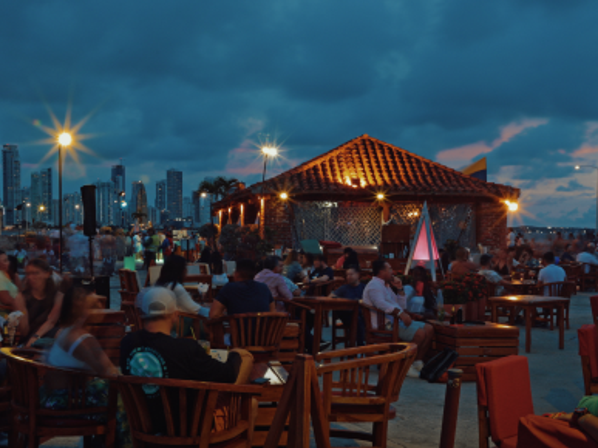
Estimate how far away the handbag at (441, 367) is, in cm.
468.4
